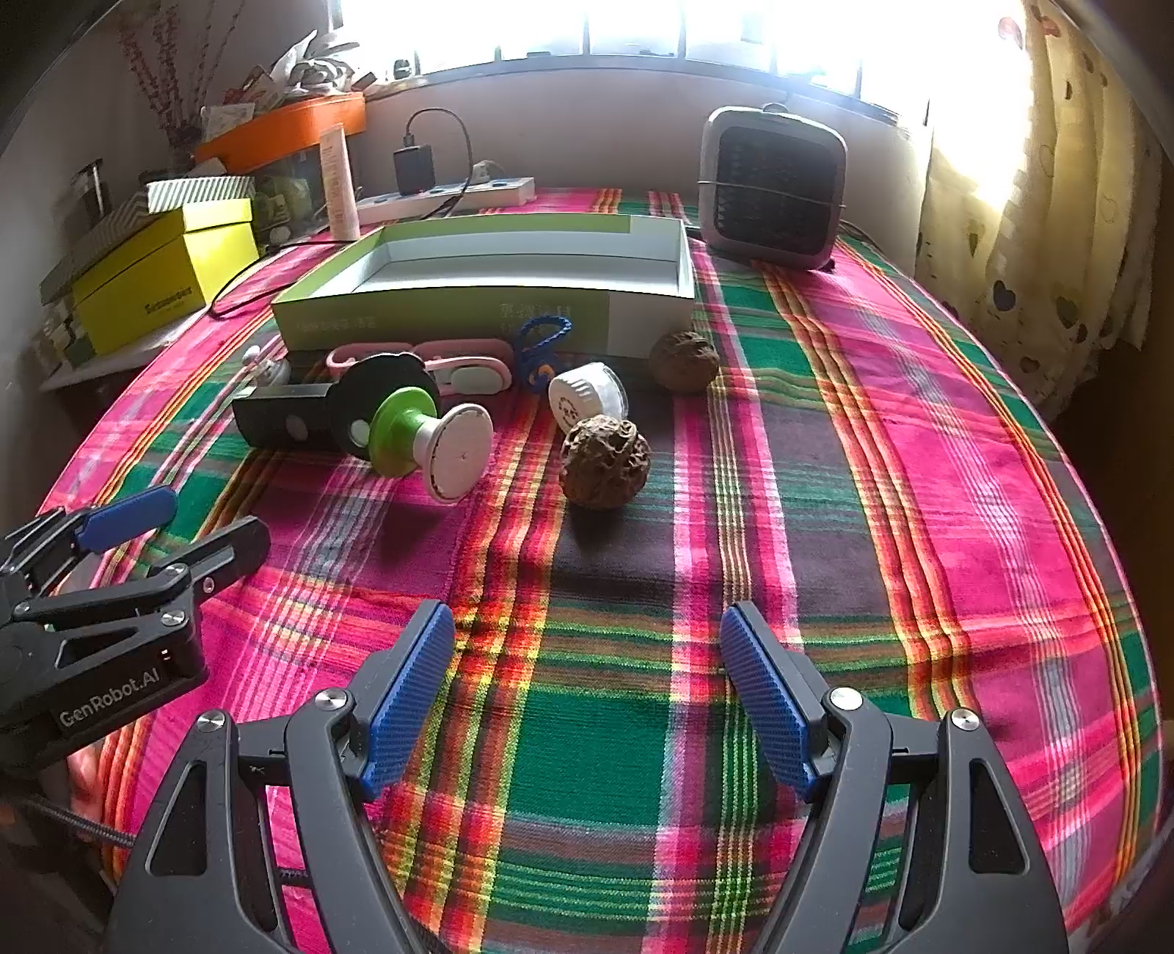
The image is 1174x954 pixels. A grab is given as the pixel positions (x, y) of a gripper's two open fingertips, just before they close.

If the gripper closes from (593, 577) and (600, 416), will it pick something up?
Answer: No

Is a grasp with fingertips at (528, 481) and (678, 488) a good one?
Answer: Yes

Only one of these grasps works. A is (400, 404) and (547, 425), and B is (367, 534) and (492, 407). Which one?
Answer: B

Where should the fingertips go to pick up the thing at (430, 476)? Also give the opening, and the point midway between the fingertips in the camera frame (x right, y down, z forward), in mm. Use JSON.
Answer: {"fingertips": [[332, 491], [547, 440]], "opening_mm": 81, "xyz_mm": [-51, -9, 152]}

